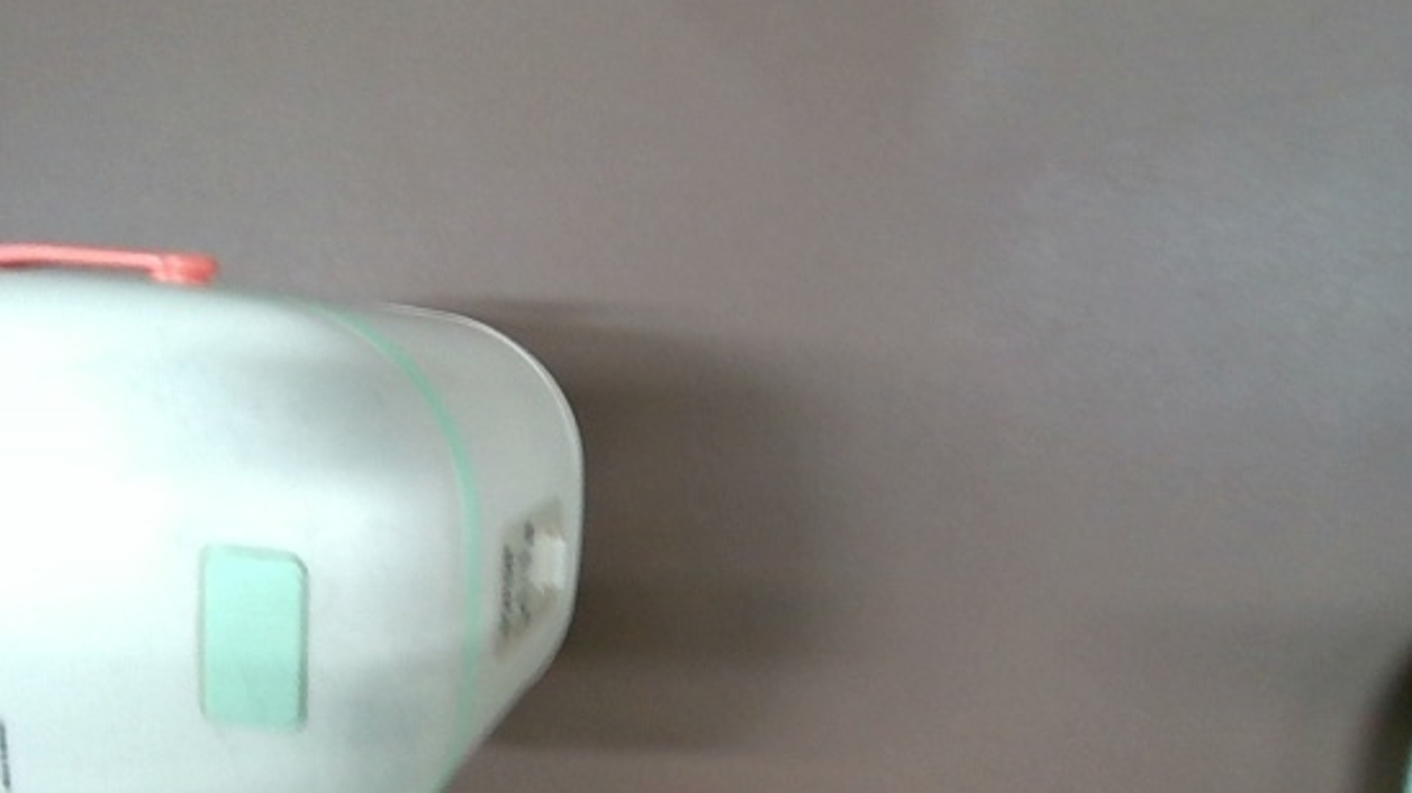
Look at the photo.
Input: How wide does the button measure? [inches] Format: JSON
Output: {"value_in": 1.0}
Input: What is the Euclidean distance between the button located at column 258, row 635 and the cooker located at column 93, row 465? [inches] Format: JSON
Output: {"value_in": 2.2}
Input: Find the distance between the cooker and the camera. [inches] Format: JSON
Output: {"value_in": 9.1}
